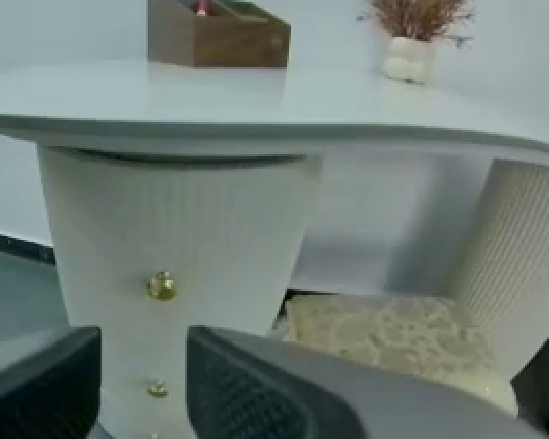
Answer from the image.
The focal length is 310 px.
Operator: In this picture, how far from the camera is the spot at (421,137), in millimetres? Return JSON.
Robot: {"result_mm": 227}
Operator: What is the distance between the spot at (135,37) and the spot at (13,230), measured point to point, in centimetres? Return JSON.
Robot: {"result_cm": 86}
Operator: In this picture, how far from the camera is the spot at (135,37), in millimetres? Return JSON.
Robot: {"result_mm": 614}
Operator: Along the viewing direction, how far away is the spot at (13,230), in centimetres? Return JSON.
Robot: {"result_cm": 86}
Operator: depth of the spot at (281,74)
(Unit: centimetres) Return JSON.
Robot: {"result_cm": 42}
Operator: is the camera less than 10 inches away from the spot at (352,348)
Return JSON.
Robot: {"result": false}
